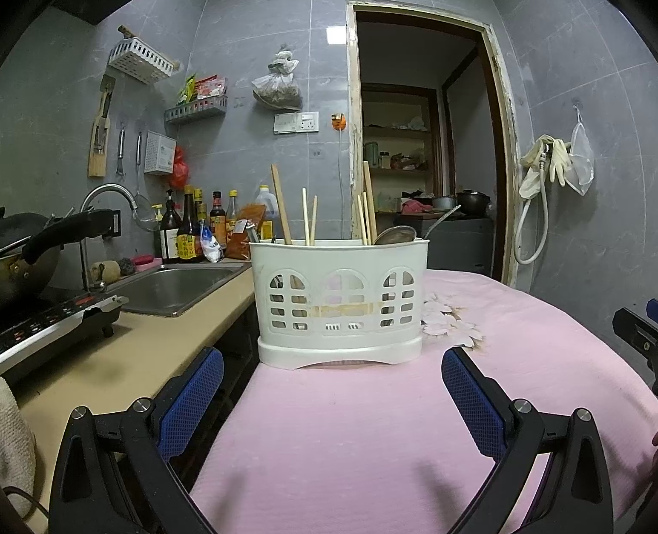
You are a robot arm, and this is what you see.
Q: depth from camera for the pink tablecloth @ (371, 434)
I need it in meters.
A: Around 0.157 m
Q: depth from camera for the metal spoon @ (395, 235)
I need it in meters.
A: Around 0.233 m
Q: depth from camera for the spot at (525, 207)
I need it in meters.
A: Around 0.801 m
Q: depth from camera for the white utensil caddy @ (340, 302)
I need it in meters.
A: Around 0.242 m
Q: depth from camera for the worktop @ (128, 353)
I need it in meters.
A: Around 0.239 m
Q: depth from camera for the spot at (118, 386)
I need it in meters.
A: Around 0.177 m
